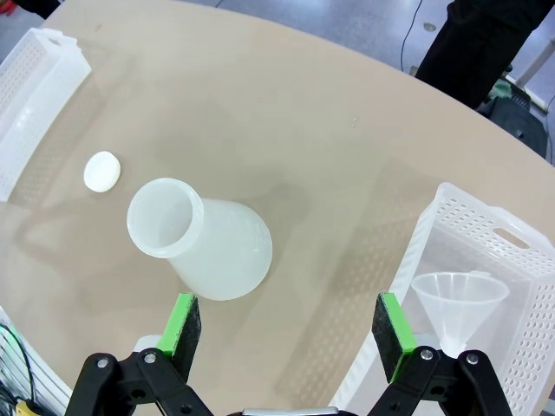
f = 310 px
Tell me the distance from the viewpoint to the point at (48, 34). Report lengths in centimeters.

About 36.6 cm from the camera.

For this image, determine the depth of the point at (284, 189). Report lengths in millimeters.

Maybe 348 mm.

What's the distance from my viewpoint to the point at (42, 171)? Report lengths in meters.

It's roughly 0.385 m from the lens.

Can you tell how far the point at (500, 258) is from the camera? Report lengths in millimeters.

I'd estimate 308 mm.

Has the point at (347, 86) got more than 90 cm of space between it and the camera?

no

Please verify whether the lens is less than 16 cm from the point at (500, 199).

no

